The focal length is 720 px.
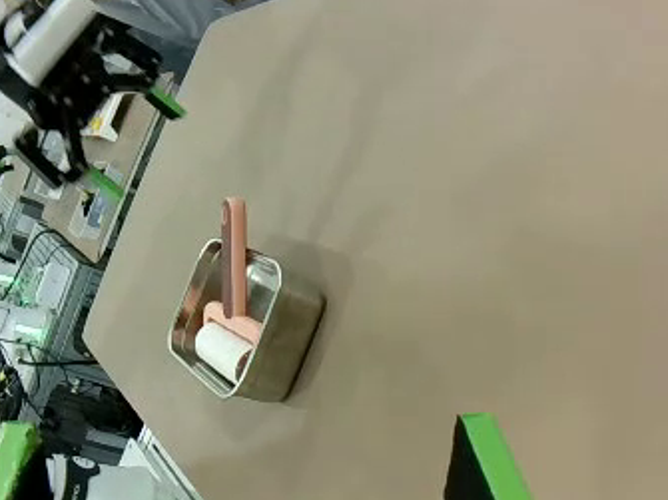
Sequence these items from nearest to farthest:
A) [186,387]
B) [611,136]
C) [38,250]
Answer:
[611,136], [186,387], [38,250]

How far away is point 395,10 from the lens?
0.707m

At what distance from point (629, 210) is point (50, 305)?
6.275 feet

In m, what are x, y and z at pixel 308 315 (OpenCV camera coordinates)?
(-0.021, 0.055, 0.607)

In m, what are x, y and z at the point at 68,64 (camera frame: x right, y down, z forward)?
(-0.203, -0.144, 0.520)

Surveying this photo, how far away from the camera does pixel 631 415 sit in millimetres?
359

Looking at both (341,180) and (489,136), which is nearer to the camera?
(489,136)

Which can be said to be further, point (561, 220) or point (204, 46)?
point (204, 46)

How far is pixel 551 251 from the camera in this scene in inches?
17.59

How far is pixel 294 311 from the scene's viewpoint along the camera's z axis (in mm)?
596

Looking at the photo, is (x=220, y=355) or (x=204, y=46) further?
(x=204, y=46)

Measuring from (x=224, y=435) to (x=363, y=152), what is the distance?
30.1 cm

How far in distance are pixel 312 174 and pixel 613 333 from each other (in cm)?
40.2

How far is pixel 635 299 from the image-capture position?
15.11 inches

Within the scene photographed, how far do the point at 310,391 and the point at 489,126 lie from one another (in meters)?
0.260

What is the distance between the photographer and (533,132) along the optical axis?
0.494 meters

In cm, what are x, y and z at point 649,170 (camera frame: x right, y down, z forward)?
(18.9, -4.7, 40.3)

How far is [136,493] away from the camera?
1.033 metres

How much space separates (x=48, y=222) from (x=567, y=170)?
2.572m

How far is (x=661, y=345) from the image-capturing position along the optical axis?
0.359m

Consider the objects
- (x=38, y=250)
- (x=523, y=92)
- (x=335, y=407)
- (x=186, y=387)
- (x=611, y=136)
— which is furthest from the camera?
(x=38, y=250)

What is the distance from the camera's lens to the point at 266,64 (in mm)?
927

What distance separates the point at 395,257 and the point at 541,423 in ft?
0.677
